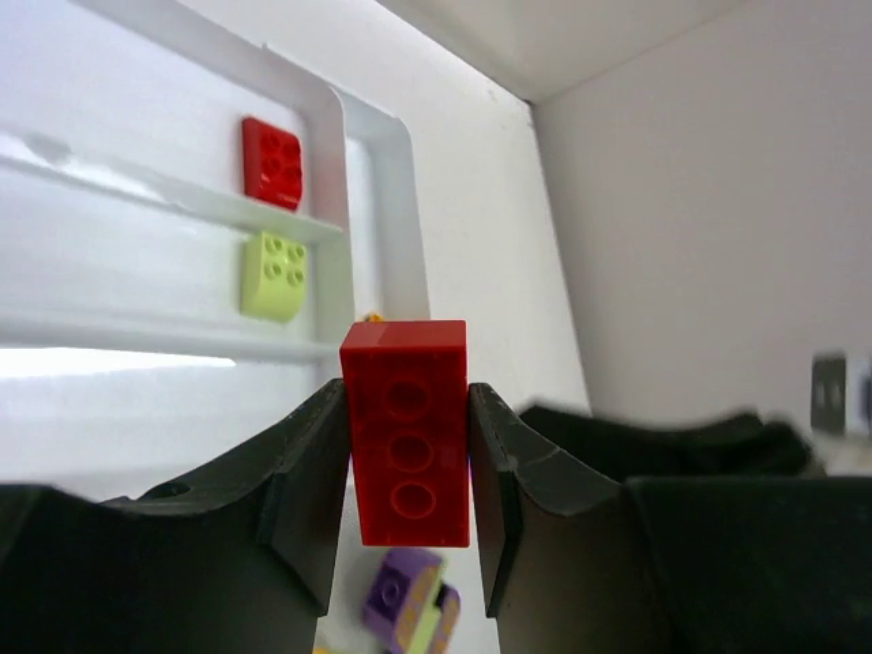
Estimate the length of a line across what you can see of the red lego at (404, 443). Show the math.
Real size ≈ 6.3 cm
Endpoints: (403, 321), (406, 545)
Size in the image = √((406 − 403)² + (545 − 321)²) = 224 px
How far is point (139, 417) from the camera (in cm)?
25.9
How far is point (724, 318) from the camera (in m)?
0.640
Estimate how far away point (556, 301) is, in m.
0.683
